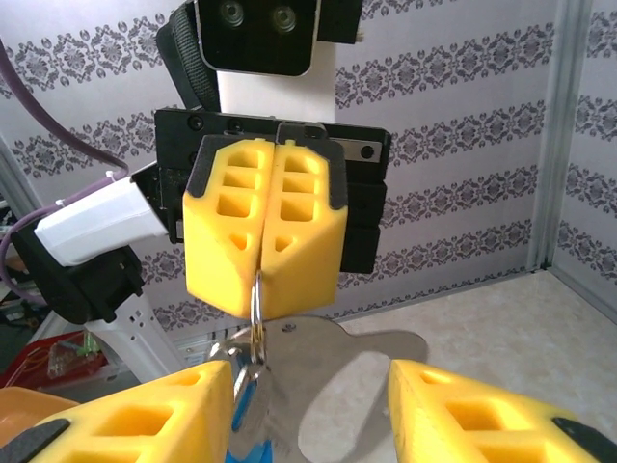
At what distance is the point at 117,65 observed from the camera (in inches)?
24.11

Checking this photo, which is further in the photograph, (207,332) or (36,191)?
(207,332)

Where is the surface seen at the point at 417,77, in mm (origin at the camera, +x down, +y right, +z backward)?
(-288, 199, -688)

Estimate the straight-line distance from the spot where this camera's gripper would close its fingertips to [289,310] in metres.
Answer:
0.022

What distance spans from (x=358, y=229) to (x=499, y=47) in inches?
27.13

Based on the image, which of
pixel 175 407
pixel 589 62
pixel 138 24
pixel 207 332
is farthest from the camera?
pixel 207 332

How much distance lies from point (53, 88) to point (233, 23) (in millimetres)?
637

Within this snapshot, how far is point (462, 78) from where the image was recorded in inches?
27.53

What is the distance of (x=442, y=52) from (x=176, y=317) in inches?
30.24

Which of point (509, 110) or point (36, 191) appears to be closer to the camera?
point (36, 191)

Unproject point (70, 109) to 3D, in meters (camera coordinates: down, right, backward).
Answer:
(-0.213, -0.402, -0.633)

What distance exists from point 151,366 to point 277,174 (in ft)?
1.443

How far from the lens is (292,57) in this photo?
147 millimetres

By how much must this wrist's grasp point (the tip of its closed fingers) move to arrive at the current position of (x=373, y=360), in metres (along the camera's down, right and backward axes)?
(0.206, 0.125, -0.641)

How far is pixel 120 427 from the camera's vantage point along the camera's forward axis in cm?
7.0

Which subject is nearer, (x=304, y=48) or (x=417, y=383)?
(x=417, y=383)

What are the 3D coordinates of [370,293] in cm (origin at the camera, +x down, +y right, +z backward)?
(13.9, 14.8, -91.0)

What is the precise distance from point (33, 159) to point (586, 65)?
1.004 m

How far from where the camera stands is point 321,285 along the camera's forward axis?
4.64 inches

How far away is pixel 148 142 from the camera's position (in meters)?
0.676

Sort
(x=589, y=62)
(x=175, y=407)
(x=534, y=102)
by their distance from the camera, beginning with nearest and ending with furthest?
(x=175, y=407) < (x=589, y=62) < (x=534, y=102)

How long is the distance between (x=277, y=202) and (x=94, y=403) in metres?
0.070

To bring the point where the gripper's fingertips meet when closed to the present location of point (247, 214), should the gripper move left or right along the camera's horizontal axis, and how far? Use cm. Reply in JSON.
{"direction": "left", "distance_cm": 2.0}

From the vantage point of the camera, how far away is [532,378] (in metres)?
0.636

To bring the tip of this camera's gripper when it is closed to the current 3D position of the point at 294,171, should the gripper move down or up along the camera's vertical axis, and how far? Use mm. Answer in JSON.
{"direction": "up", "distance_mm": 59}

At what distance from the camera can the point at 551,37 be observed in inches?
26.99

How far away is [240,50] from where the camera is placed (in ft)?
0.479
